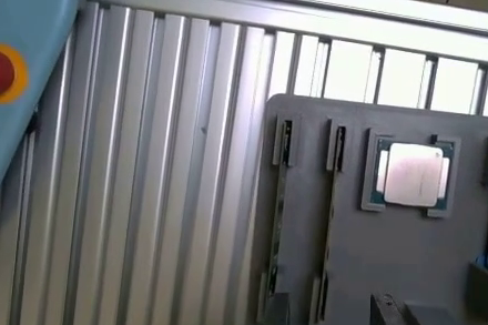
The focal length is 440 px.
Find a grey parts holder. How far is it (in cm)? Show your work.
Location: (333, 247)
Opposite edges: (257, 224), (486, 249)
Size in the image = sqrt((486 - 257)**2 + (249 - 224)**2) = 230 px
True size ~ 17.1 cm
Distance from the camera = focal length * true size / size in the image = 440 * 17.1 / 230 = 32.7 cm
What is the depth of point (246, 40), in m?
0.317
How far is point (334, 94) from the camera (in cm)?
31.9
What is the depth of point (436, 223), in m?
0.319
